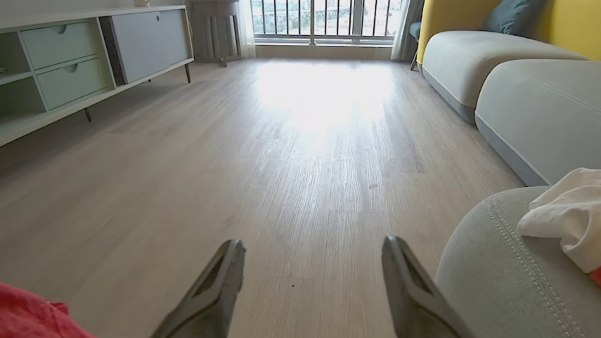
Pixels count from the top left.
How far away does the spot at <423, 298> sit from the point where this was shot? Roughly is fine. Approx. 8 centimeters.
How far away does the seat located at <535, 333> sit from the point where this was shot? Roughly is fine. Approx. 28 centimeters.
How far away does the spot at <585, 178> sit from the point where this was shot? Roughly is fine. Approx. 33 centimeters.
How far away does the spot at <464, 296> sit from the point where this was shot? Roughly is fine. Approx. 41 centimeters.
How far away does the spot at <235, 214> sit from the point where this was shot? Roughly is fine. Approx. 104 centimeters.
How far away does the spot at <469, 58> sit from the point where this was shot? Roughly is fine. Approx. 166 centimeters.
